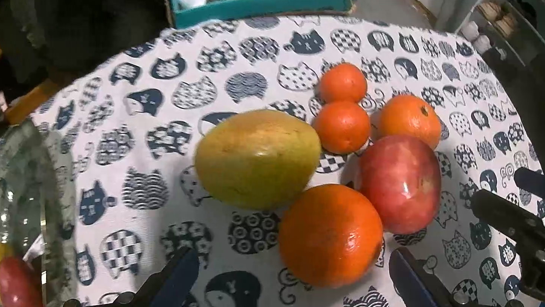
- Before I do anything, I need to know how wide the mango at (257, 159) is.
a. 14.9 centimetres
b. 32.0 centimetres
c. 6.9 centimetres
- c.
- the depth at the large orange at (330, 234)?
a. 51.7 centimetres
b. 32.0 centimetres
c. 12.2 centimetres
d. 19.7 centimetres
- c.
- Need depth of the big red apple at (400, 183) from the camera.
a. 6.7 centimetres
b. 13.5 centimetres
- b.
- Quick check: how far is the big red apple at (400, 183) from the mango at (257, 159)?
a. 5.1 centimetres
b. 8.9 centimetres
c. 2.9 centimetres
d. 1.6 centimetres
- b.
